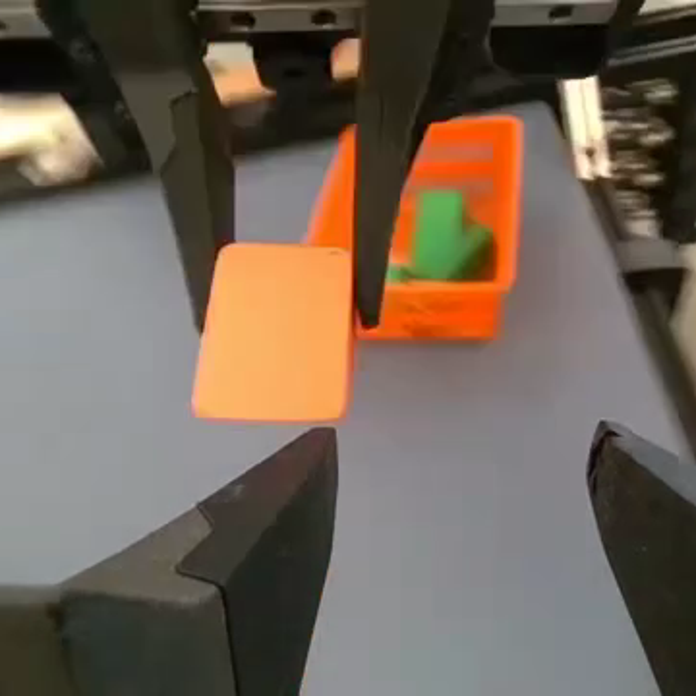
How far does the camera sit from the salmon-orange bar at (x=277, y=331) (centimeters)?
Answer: The camera is 12.8 cm from the salmon-orange bar at (x=277, y=331).
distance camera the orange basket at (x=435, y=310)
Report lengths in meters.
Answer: The camera is 0.336 m from the orange basket at (x=435, y=310).
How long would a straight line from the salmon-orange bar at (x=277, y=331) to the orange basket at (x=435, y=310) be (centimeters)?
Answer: Close to 21.3 cm.
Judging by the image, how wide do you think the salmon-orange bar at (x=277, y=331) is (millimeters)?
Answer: Just about 30 mm.
